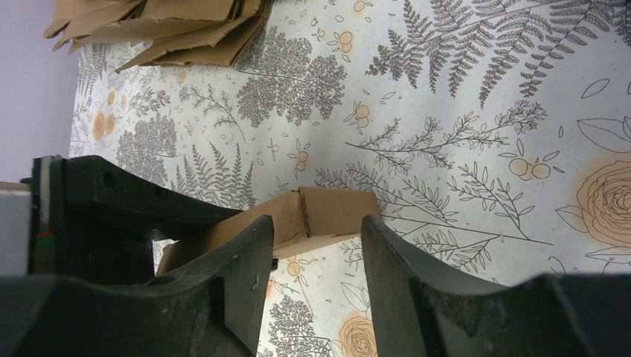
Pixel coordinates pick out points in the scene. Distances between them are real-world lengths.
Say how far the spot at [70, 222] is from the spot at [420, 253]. 0.136 meters
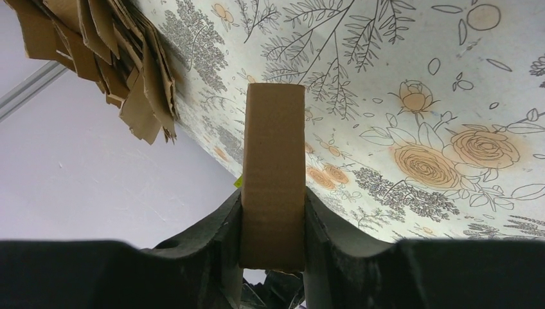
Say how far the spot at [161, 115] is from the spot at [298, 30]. 0.249 meters
